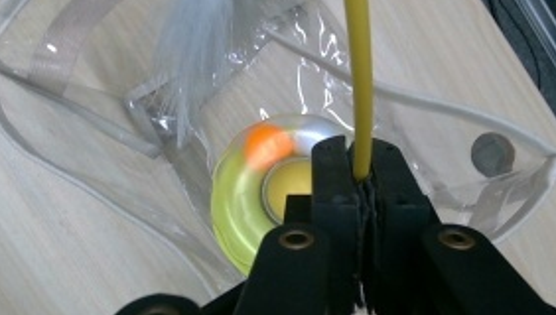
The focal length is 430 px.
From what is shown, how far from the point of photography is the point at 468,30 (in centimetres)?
42.2

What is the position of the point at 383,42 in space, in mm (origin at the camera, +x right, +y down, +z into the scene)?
(104, -114, 413)

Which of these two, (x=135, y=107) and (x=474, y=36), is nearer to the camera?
(x=135, y=107)

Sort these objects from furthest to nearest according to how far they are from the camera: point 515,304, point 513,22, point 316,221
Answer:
point 513,22 → point 316,221 → point 515,304

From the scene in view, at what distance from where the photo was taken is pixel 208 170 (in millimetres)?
392

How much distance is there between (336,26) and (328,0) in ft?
0.087

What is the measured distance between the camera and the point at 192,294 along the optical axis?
385 millimetres

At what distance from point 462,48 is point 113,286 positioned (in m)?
0.398

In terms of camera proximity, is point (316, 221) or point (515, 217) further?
point (515, 217)

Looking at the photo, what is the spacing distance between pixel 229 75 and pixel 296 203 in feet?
1.044

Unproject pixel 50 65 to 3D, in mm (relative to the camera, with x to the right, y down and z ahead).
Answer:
(-154, -63, 303)

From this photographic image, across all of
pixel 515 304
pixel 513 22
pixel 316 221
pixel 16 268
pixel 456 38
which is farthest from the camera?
pixel 513 22

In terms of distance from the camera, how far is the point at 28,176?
0.379m

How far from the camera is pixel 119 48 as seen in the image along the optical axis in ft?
1.283

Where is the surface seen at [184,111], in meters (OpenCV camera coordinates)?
(-0.083, -0.042, 0.393)

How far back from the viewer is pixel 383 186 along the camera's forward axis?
8.5cm

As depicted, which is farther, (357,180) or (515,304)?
(357,180)

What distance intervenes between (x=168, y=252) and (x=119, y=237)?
0.044m

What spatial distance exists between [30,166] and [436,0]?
40.8cm

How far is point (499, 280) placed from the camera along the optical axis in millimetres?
59

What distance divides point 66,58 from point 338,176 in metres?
0.282

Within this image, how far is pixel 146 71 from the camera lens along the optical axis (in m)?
0.392

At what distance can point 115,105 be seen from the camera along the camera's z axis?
0.388 meters
